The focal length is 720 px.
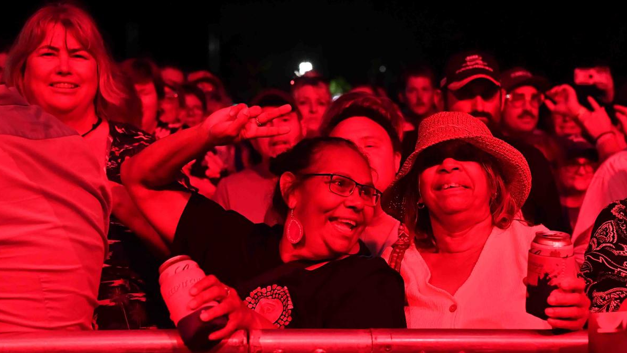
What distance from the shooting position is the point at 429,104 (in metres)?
6.77

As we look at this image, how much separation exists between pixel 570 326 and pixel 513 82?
179 inches

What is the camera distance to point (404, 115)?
270 inches

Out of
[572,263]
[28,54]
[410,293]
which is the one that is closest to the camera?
[572,263]

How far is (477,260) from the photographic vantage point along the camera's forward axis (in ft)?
9.40

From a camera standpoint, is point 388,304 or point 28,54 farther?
point 28,54

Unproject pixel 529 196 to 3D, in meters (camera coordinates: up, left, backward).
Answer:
(-0.10, -1.11, -3.68)

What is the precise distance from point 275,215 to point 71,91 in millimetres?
1150

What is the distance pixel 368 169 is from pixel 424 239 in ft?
1.87

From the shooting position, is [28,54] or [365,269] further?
[28,54]

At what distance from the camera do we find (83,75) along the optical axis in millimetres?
3317

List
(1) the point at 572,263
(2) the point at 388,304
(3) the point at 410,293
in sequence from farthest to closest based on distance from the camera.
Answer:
1. (3) the point at 410,293
2. (2) the point at 388,304
3. (1) the point at 572,263

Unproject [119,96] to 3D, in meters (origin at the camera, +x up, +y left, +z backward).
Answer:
(0.37, 0.91, -3.39)

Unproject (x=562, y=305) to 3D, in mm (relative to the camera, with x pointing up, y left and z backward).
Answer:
(-337, -653, -1878)

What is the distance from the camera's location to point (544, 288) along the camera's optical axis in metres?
1.88

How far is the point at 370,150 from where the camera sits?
3751mm

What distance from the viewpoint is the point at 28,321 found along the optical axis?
6.37 feet

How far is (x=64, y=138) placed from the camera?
6.65 feet

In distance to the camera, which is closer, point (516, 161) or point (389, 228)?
point (516, 161)

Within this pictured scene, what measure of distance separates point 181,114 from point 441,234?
3505 mm

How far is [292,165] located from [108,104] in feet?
3.59

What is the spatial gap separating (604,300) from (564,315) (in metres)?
0.54

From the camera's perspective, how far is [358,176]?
2.68m
